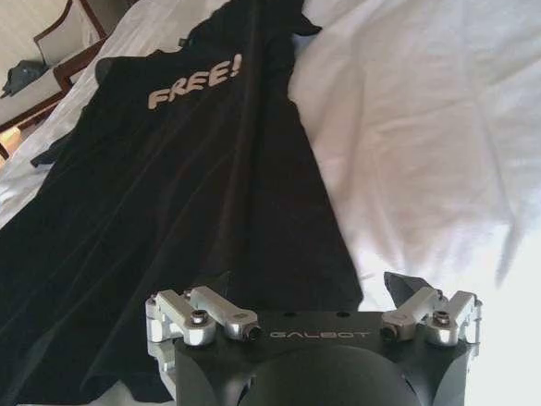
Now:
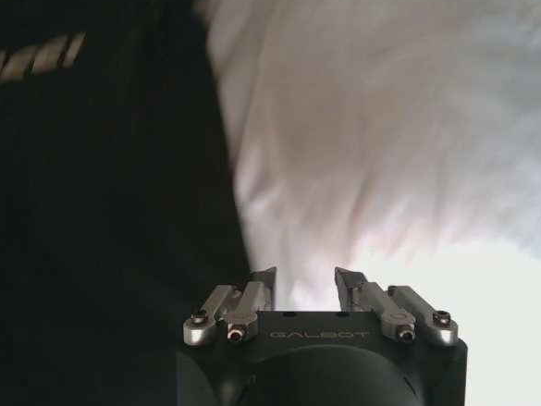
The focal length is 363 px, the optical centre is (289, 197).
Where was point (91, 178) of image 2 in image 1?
[194, 245]
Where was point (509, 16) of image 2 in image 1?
out of view
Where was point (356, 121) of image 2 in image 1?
[484, 159]
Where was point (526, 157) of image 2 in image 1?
out of view
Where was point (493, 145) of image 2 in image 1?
out of view
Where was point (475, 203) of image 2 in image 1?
out of view
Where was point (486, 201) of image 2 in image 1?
out of view
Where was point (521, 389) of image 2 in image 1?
out of view
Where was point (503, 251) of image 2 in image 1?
out of view
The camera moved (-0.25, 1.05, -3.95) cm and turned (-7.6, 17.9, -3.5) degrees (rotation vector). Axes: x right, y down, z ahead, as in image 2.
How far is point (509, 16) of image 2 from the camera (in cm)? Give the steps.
In image 1: out of view, so can't triangulate
Estimated depth: about 31.4 cm
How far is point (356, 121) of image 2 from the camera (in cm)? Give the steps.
In image 1: (484, 159)
Lens distortion: small
With the camera's turn undone = (484, 159) rotated by (7.6, -17.9, 3.5) degrees = (361, 124)
Disparity in x = 361 - 356 = 5 px, too small to triangulate
Estimated depth: about 31.3 cm
